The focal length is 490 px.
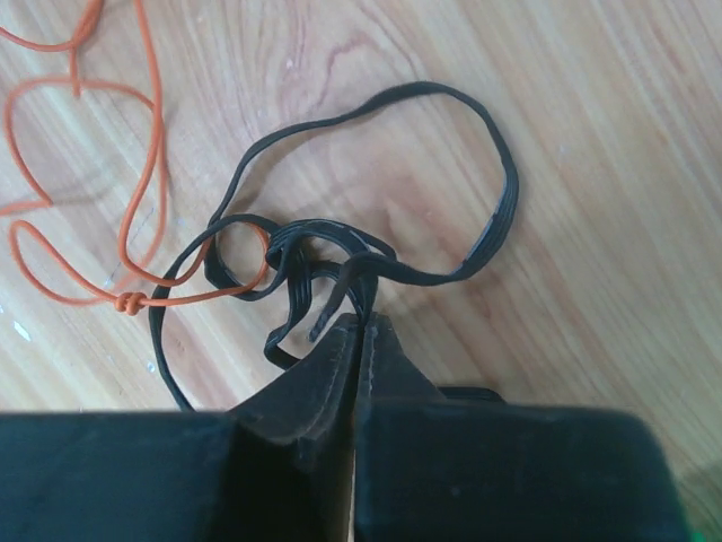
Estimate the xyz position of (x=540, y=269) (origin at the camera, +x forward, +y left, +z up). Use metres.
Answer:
(0.139, -0.052, 0.000)

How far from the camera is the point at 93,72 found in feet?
0.50

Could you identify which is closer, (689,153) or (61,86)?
(689,153)

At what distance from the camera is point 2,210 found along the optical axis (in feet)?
0.56

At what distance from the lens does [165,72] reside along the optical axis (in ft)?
0.48

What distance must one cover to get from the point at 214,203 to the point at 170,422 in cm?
13.1

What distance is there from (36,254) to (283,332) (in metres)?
0.10

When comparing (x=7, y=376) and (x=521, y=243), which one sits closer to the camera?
(x=521, y=243)

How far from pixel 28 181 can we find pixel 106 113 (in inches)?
1.57

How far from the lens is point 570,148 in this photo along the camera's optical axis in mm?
129

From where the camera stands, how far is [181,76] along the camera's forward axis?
0.15 m

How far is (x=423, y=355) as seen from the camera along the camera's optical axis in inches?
6.04

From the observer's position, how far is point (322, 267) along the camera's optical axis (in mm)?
152

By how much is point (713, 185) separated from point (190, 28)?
0.498 feet

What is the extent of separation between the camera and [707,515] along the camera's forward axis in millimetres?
148

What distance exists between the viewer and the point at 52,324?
181mm

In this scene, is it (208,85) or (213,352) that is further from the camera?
(213,352)

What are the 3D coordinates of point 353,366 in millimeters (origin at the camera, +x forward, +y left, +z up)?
(98, 1, -19)

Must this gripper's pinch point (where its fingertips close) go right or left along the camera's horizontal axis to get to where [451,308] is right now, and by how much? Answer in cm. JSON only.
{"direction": "right", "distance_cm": 2.9}

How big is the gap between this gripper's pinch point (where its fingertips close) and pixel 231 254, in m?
0.05

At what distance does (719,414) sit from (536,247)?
7.4cm

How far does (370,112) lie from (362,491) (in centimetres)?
12.3

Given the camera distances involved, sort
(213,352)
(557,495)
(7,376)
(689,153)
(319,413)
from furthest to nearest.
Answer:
(7,376)
(213,352)
(689,153)
(319,413)
(557,495)

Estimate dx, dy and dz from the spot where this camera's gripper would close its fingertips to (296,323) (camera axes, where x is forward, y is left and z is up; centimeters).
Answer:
(0.8, 2.0, 0.0)

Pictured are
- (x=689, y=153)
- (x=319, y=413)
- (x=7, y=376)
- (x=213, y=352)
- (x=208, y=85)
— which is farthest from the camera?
(x=7, y=376)

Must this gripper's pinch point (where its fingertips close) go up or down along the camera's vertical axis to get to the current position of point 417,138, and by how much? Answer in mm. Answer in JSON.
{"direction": "up", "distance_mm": 55}

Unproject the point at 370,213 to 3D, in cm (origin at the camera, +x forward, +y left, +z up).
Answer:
(14.5, -0.3, 1.7)
